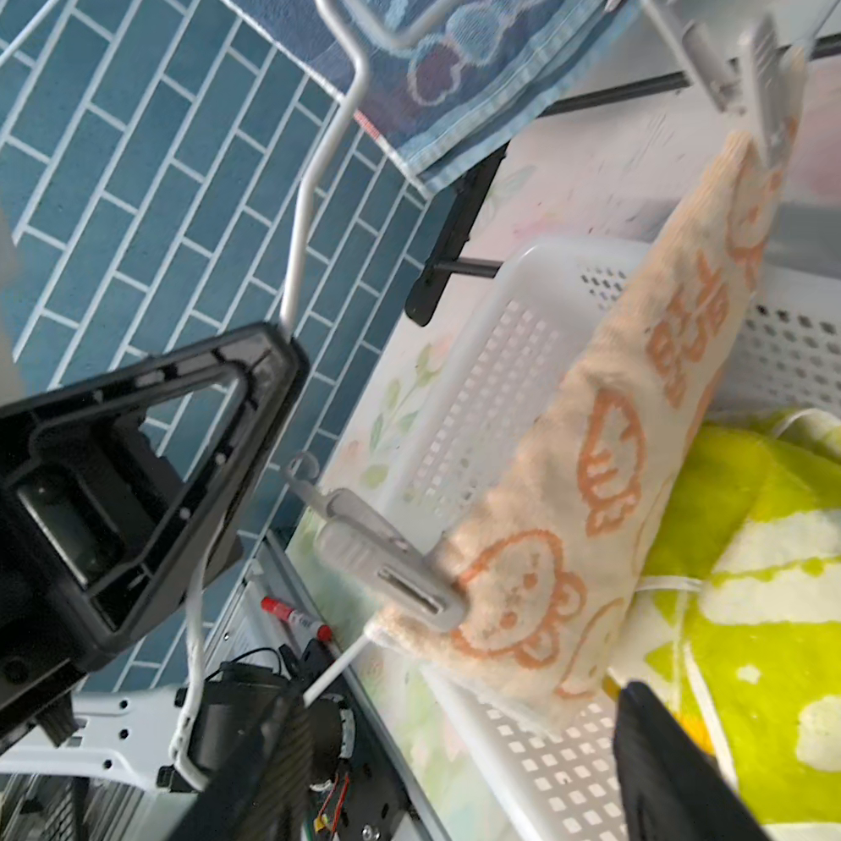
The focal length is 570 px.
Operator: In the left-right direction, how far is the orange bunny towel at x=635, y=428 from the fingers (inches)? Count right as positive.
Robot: 2.7
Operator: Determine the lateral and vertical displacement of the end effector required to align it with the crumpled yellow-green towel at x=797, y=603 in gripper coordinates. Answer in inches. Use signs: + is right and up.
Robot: (6.2, -4.4)
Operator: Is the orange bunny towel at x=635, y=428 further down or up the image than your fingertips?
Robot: up
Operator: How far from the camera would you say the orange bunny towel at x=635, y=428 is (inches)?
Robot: 8.2
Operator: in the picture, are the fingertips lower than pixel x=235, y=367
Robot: yes
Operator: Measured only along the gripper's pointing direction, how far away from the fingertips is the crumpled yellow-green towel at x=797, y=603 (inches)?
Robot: 5.1
